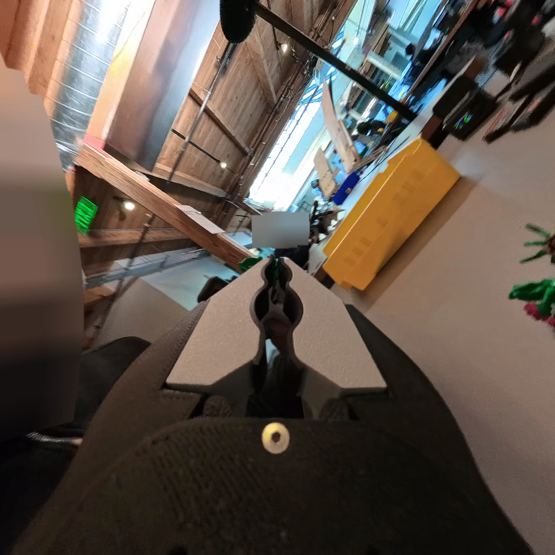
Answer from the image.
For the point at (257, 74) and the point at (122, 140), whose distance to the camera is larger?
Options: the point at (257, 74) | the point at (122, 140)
the point at (257, 74)
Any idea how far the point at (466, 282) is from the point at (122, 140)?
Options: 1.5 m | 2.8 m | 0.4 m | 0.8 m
2.8 m
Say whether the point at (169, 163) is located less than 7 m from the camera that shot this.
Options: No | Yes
Yes
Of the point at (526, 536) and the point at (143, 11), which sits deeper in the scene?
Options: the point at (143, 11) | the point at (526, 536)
the point at (143, 11)
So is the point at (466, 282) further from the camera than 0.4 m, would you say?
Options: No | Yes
No
